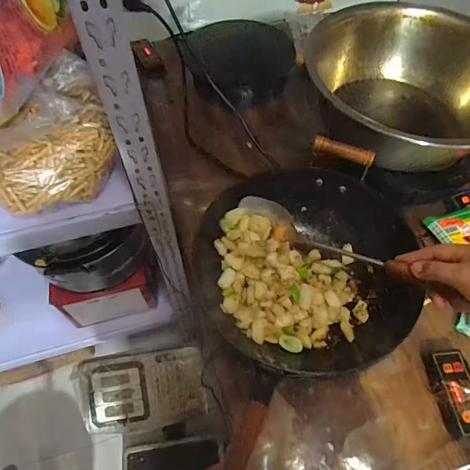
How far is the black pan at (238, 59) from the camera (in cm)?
98.8
